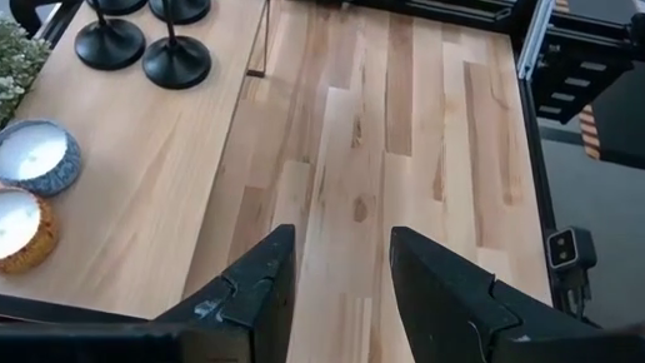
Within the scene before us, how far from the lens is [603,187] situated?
1577mm

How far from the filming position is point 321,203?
53.0 cm

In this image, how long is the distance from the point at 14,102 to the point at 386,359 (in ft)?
1.472

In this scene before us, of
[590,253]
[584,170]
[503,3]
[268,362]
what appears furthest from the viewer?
[584,170]

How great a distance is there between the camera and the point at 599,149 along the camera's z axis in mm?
1613

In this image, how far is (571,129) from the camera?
1694mm

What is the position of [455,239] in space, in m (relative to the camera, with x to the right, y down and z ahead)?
(0.173, 0.076, 0.534)

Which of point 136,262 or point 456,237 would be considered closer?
point 136,262

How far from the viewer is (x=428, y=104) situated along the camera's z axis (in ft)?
2.083

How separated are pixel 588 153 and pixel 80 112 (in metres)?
1.794

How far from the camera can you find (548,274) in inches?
20.87

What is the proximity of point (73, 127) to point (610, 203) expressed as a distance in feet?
5.814

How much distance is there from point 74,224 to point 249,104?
31.9 centimetres

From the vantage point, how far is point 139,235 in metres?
0.327

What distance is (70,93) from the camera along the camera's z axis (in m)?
0.380

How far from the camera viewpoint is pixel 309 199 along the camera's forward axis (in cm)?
53.1

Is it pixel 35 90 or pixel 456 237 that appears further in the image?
pixel 456 237

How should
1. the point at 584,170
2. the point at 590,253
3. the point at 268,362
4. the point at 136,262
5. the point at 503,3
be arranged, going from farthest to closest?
the point at 584,170
the point at 503,3
the point at 590,253
the point at 136,262
the point at 268,362

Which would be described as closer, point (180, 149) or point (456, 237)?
point (180, 149)

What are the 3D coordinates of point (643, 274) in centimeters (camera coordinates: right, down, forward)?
(110.5, 32.1, 141.9)

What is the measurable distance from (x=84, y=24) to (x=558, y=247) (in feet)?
2.024

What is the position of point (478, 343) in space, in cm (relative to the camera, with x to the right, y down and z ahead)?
(2.4, 2.5, 6.3)

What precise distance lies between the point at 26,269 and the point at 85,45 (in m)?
0.230
